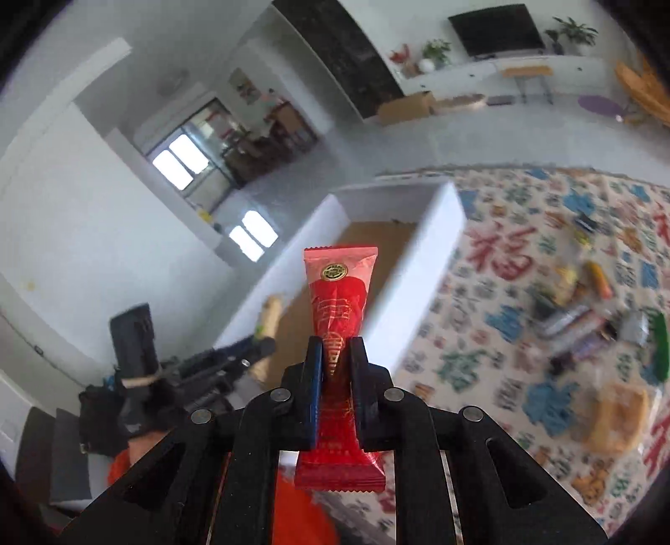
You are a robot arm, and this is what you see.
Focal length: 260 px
<question>Is the shiny red snack packet at (340, 294) out past 20 centimeters from the camera?</question>
<answer>No.</answer>
<question>Please tell me the depth of pixel (237, 157) as seen from the camera. [centimetres] Answer in a sentence.</question>
<answer>In this image, the depth of pixel (237, 157) is roughly 445.0 centimeters.</answer>
<question>Between pixel (424, 154) and pixel (455, 300), what's closest to the camera? Answer in a sentence.</question>
<answer>Of pixel (455, 300) and pixel (424, 154), the one nearer the lens is pixel (455, 300).</answer>
<question>Work out whether pixel (406, 278) or pixel (219, 374) is the more distant one. Answer in a sentence.</question>
<answer>Of pixel (406, 278) and pixel (219, 374), the more remote from the camera is pixel (406, 278).</answer>
<question>Give me the direct distance from pixel (254, 101) to the shiny red snack packet at (340, 294). [centimetres] Answer in a sentence.</question>
<answer>The distance from pixel (254, 101) to the shiny red snack packet at (340, 294) is 522.7 centimeters.</answer>
<question>28 centimeters — is pixel (487, 271) closer than that to the camera?</question>
<answer>No.</answer>
<question>Pixel (254, 101) — depth? [centimetres] Answer in a sentence.</question>
<answer>Pixel (254, 101) appears at a camera distance of 390.5 centimeters.</answer>
<question>How far is pixel (424, 154) located from pixel (487, 271)? [centimetres] Answer in a sentence.</question>
<answer>The actual distance between pixel (424, 154) and pixel (487, 271) is close to 178.8 centimeters.</answer>
